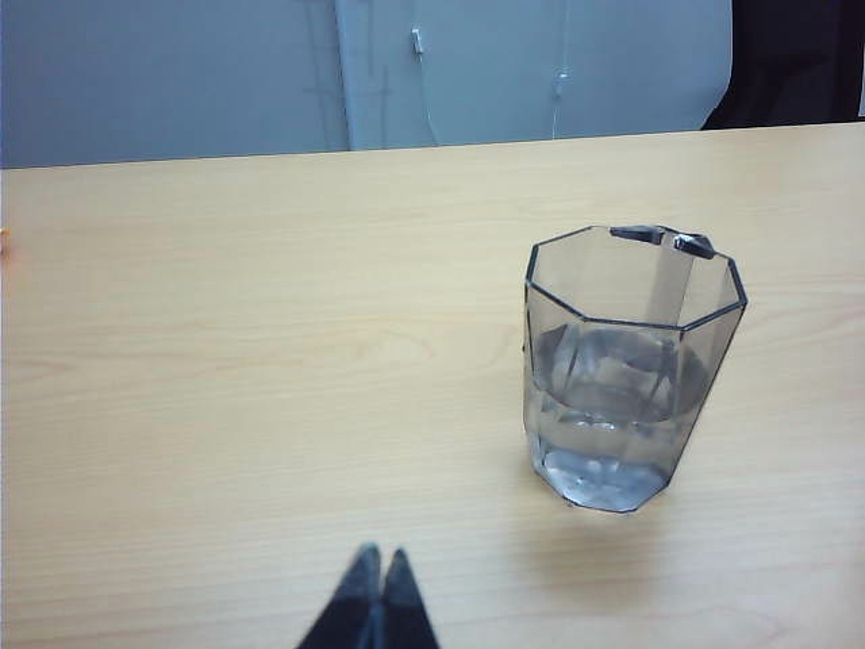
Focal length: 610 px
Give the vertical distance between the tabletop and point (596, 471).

24 mm.

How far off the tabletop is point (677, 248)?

95 mm.

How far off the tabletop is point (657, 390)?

71 mm.

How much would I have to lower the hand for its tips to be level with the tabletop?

129 mm.

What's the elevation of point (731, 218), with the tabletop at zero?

0 mm.

